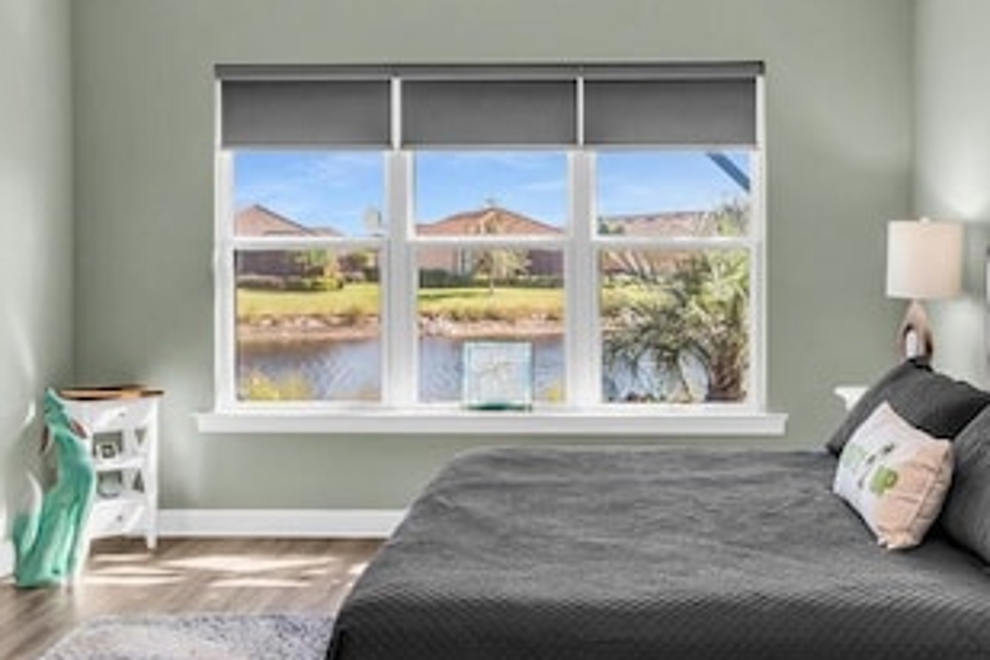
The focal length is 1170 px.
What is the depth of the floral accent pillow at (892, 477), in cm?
270.1
